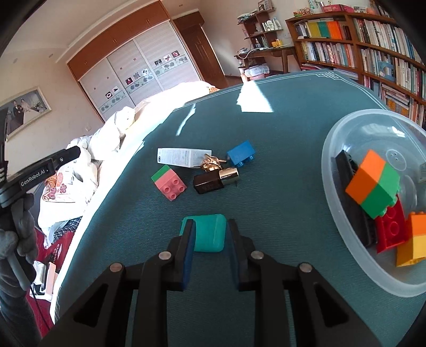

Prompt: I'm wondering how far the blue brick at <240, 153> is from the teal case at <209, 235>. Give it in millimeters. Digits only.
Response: 102

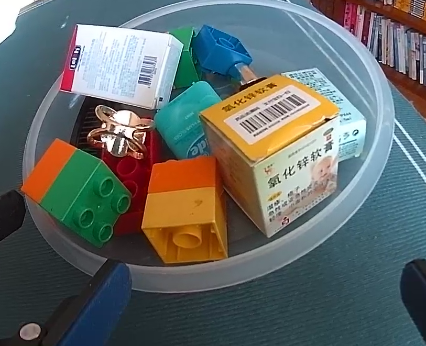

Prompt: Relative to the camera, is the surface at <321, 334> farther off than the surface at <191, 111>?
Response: No

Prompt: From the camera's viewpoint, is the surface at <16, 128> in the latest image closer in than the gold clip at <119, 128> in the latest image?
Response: No

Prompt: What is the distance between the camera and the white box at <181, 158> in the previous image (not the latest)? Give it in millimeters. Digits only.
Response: 218

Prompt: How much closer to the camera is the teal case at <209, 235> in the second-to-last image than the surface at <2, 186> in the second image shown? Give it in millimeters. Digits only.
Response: 49

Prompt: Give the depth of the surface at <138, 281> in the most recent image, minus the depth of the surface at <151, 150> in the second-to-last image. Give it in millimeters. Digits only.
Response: -254

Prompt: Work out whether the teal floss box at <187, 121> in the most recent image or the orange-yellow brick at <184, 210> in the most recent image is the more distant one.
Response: teal floss box

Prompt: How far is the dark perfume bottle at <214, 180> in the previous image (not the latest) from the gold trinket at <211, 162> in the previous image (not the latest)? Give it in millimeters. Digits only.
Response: 28

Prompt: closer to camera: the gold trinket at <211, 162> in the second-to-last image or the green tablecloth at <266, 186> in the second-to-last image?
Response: green tablecloth

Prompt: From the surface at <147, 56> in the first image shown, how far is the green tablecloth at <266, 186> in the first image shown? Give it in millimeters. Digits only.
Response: 3520

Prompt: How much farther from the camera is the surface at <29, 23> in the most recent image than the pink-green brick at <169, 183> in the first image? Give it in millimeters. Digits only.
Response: 204

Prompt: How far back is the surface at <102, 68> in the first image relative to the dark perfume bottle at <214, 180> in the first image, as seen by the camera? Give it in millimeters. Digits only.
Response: 1981

